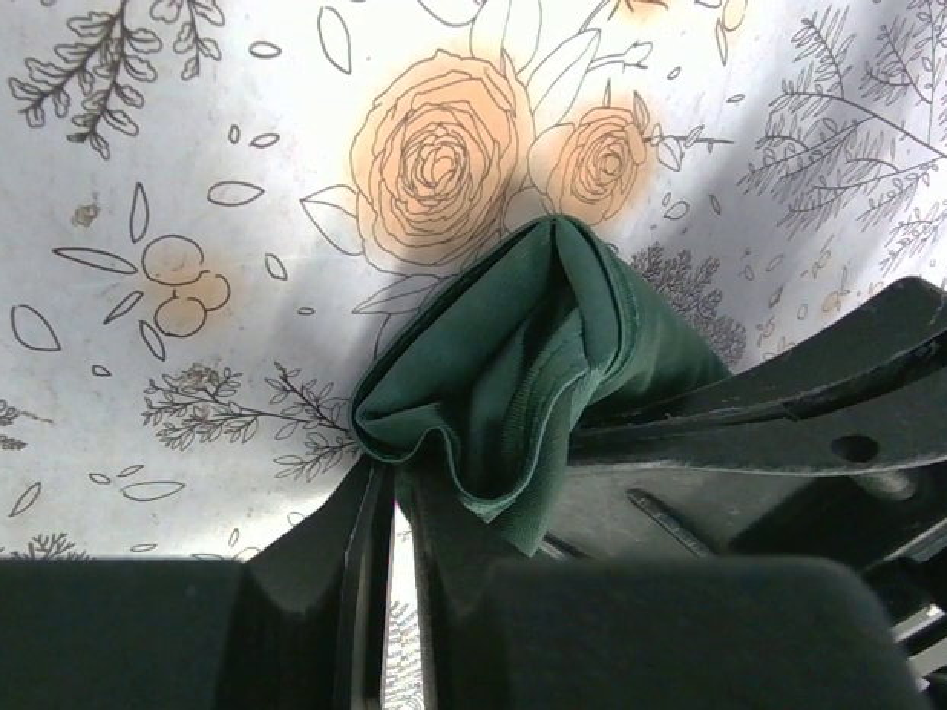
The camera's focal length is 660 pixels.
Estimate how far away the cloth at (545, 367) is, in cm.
13.8
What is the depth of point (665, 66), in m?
0.14
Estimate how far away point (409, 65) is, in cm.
10.8
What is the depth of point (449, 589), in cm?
7.0
